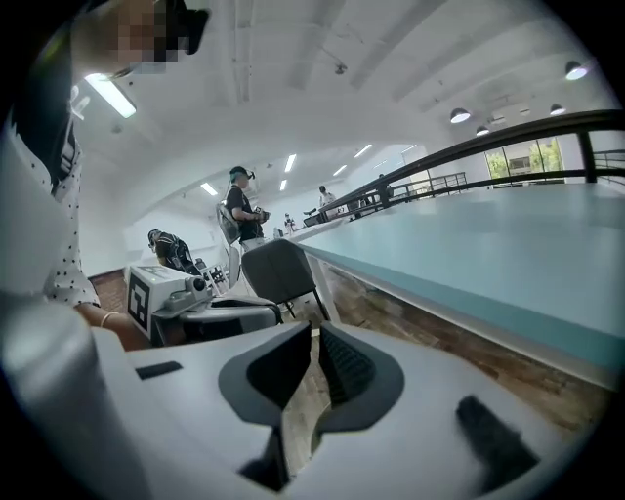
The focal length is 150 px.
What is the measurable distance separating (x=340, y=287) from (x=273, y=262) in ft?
3.680

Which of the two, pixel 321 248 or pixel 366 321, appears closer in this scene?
pixel 321 248

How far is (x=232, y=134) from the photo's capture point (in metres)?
2.014

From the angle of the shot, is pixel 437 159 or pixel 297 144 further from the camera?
pixel 297 144

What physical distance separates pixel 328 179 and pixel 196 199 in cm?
527.7

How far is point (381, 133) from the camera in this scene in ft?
9.734

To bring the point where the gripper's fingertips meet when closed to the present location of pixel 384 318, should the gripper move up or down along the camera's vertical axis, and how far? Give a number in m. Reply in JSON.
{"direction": "down", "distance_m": 0.473}

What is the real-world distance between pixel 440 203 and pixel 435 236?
18.98 inches

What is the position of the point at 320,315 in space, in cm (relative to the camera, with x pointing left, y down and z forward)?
(-5.1, 64.7, 139.5)

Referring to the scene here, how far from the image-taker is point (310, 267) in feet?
2.974

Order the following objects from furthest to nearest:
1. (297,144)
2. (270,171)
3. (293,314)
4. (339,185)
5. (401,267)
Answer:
(339,185) > (270,171) > (297,144) > (293,314) > (401,267)

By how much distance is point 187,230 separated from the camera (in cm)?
417.6

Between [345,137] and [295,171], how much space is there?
3112 mm

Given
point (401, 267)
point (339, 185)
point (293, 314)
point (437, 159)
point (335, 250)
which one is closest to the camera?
point (401, 267)

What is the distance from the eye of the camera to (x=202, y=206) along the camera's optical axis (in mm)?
4894

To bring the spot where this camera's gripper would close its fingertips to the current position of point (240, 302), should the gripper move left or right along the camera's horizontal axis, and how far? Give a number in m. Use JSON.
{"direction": "left", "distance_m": 0.100}

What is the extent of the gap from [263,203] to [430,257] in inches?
248.11

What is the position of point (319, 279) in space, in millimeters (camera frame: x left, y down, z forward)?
(-25, 175, 881)

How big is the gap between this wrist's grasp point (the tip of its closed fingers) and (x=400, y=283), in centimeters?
14.1

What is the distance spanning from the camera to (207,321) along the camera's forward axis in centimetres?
12.7

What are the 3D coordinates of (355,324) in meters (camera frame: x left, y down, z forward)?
(-0.323, 0.593, 1.091)

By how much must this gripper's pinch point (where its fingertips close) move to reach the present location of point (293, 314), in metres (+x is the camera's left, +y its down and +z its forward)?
(0.239, 0.660, 1.450)

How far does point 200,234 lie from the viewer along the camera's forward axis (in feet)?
16.405

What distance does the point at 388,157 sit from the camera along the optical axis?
5.086 m

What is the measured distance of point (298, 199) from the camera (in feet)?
20.189

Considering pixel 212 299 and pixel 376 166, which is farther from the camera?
pixel 376 166

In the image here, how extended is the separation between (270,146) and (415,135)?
436.7 centimetres
